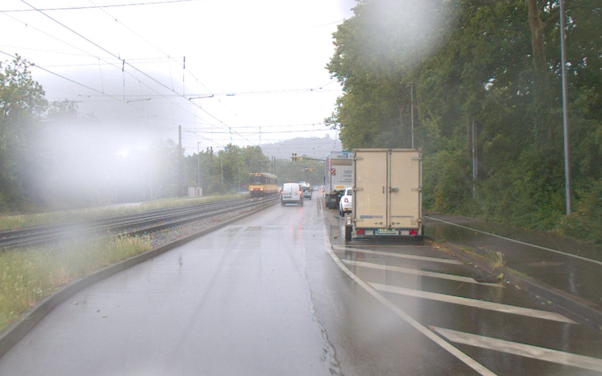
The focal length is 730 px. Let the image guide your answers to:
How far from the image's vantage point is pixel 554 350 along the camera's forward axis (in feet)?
22.9

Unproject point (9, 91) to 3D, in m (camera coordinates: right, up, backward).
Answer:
(-26.03, 8.23, -65.34)

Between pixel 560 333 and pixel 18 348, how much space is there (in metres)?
5.45

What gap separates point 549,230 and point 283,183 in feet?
125

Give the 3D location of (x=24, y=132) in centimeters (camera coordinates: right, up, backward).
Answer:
(-2483, 470, -6574)

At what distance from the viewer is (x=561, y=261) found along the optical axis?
41.6ft

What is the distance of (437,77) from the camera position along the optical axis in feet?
105

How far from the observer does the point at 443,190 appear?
119 ft

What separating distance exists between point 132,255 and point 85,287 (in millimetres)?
3604

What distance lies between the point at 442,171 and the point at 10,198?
4289 cm

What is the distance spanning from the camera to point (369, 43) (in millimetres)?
51901

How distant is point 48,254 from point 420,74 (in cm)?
3026

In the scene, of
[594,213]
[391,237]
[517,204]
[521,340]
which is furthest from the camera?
[517,204]

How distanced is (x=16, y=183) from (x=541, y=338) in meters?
67.0

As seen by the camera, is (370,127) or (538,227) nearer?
(538,227)

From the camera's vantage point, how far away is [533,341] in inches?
290

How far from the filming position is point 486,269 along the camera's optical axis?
13874 mm

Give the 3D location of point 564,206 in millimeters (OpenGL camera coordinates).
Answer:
(8080, -548, -22598)

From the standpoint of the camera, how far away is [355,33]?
2027 inches

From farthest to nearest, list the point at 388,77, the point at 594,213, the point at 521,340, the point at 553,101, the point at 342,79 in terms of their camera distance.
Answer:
the point at 342,79
the point at 388,77
the point at 553,101
the point at 594,213
the point at 521,340

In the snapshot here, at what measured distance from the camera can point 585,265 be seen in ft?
39.4

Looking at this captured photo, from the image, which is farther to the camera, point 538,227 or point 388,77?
point 388,77

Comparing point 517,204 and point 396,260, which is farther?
point 517,204
